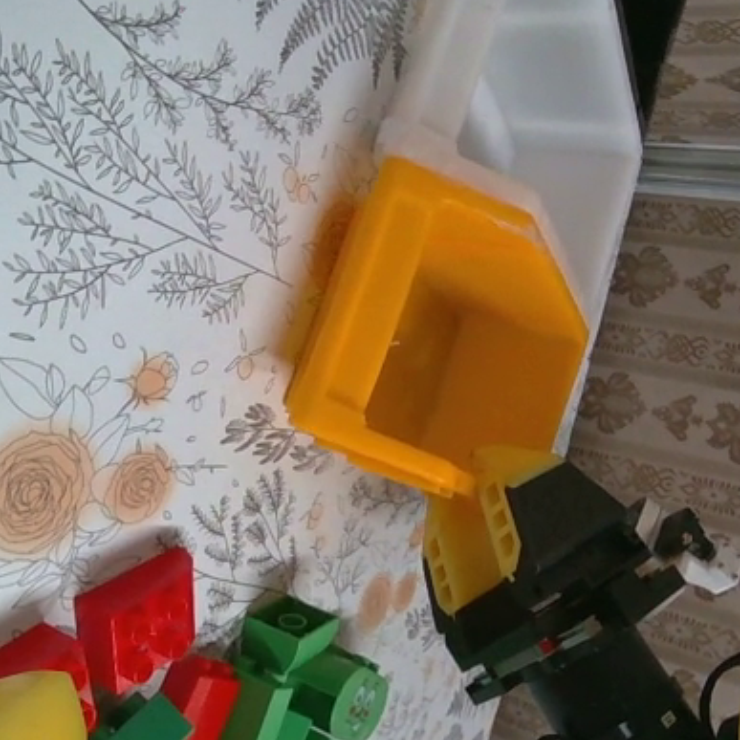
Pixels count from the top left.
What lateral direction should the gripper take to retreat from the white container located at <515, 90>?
left
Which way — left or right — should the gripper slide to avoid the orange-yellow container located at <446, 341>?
left
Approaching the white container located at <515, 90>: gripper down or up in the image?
up
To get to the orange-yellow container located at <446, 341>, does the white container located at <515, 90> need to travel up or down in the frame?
down
